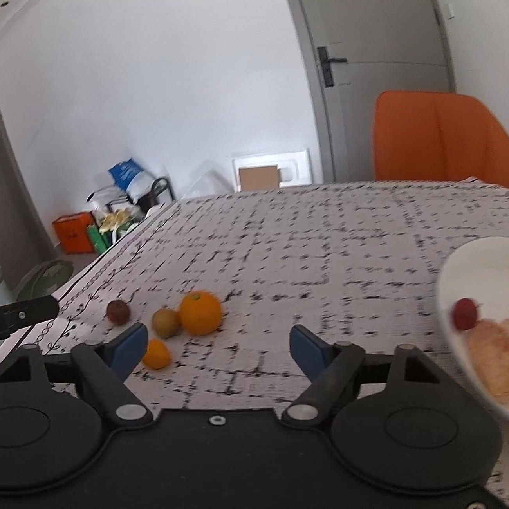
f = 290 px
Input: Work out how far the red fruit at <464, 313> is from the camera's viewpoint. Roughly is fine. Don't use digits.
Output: fifteen centimetres
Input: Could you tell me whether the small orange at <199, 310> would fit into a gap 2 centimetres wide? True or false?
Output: false
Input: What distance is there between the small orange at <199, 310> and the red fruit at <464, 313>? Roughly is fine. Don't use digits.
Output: twenty-one centimetres
